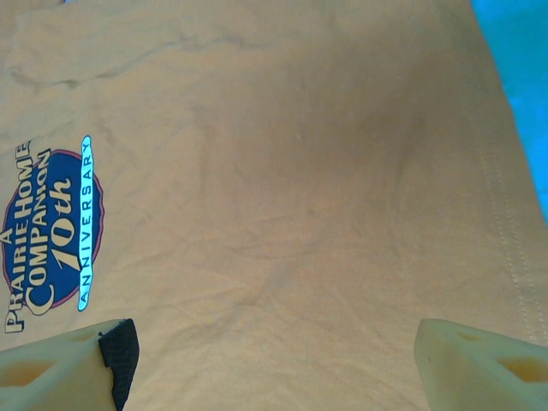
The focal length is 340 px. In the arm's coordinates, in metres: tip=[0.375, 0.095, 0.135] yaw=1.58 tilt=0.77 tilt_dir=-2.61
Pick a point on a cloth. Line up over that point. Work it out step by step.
Cloth: at (305, 186)
Where the gripper would land: (365, 304)
Gap right in the image ≈ -0.035 m
Gap up in the image ≈ 0.076 m
Image right, in the arm's axes = (cos(yaw), sin(yaw)) = (cos(1.58), sin(1.58)) = (-0.009, 1.000)
Image up, in the arm's axes = (-sin(yaw), cos(yaw)) = (-1.000, -0.009)
Move = gap right * image right + gap up * image up = -0.035 * (-0.009, 1.000) + 0.076 * (-1.000, -0.009) = (-0.076, -0.036) m
Target = tip + move = (0.375, 0.095) + (-0.076, -0.036) = (0.299, 0.059) m
Length of the move = sqrt((-0.076)^2 + (-0.036)^2) = 0.084 m
Lined up to begin with (within 0.02 m)? 0.084 >= 0.02, so no
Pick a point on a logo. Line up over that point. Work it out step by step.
Logo: at (52, 230)
Where the gripper would land: (365, 304)
Gap right in the image ≈ -0.304 m
Gap up in the image ≈ 0.063 m
Image right, in the arm's axes = (cos(yaw), sin(yaw)) = (cos(1.58), sin(1.58)) = (-0.009, 1.000)
Image up, in the arm's axes = (-sin(yaw), cos(yaw)) = (-1.000, -0.009)
Move = gap right * image right + gap up * image up = -0.304 * (-0.009, 1.000) + 0.063 * (-1.000, -0.009) = (-0.060, -0.305) m
Target = tip + move = (0.375, 0.095) + (-0.060, -0.305) = (0.315, -0.210) m
Length of the move = sqrt((-0.060)^2 + (-0.305)^2) = 0.311 m
Lined up to begin with (within 0.02 m)? 0.311 >= 0.02, so no
